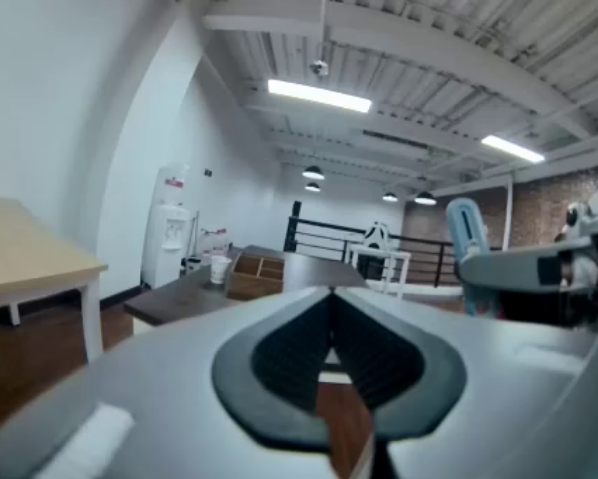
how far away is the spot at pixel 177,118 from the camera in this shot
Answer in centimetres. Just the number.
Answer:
185.6
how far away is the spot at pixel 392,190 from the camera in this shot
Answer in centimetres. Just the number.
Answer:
466.1
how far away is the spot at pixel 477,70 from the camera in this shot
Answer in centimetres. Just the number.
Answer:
105.9
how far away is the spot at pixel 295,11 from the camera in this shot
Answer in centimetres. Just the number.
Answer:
109.3
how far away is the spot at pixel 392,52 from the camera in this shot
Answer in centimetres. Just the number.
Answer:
121.9
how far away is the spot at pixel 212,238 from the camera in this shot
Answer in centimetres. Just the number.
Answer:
336.2
